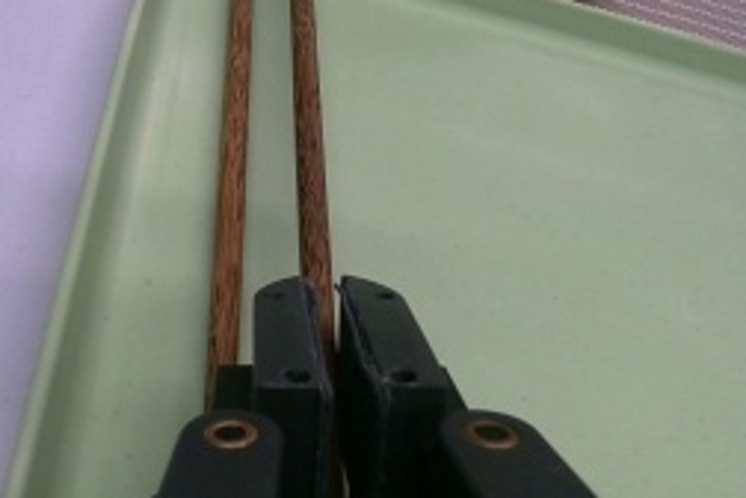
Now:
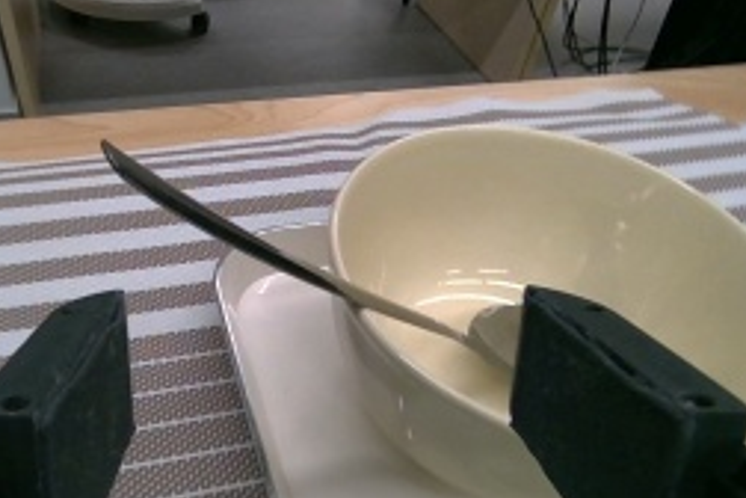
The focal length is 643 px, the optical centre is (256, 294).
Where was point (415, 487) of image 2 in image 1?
out of view
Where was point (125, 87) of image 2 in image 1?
out of view
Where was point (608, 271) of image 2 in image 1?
out of view
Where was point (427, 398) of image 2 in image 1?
out of view
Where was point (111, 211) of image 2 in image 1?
out of view
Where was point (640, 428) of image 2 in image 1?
on the gripper
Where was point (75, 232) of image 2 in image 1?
out of view
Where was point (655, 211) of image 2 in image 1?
out of view
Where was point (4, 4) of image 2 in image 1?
out of view
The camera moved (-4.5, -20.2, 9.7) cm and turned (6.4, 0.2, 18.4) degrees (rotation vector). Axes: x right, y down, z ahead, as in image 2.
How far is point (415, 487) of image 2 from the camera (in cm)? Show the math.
In image 1: out of view, so can't triangulate
Estimated depth ≈ 19.1 cm
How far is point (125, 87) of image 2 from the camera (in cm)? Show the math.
In image 1: out of view, so can't triangulate
Estimated depth ≈ 148.5 cm
